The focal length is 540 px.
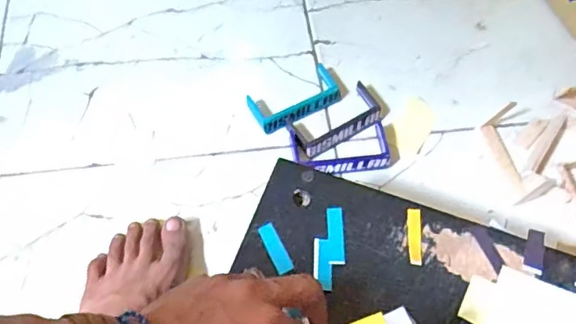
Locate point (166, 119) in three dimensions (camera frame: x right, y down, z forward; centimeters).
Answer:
(-14.2, -4.9, 63.5)

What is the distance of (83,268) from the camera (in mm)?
541

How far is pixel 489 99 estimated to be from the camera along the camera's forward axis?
0.658 m

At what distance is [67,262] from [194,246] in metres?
0.127

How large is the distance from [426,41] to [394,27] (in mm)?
47

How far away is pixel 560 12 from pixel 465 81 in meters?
0.177

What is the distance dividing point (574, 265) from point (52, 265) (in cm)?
47.6

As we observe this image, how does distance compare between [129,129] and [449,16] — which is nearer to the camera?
[129,129]

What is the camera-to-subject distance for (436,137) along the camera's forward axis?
633mm

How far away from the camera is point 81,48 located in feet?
2.238

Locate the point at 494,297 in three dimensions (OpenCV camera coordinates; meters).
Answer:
(0.155, 0.102, 0.407)

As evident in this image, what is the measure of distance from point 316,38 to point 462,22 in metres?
0.197

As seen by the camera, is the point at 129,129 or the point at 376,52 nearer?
the point at 129,129

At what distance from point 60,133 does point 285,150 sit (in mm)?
258

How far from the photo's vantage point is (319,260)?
16.52 inches

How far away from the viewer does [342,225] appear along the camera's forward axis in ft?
1.421

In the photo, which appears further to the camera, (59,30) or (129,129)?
(59,30)

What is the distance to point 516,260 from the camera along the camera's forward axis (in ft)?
1.389

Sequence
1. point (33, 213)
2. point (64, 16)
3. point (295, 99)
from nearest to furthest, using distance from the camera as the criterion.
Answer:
point (33, 213)
point (295, 99)
point (64, 16)

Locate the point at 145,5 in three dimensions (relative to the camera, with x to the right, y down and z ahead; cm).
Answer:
(-18.9, -20.6, 71.8)

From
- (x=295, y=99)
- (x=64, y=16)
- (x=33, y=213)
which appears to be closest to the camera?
(x=33, y=213)

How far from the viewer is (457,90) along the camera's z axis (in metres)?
0.665

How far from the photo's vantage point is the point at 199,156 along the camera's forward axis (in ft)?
2.007
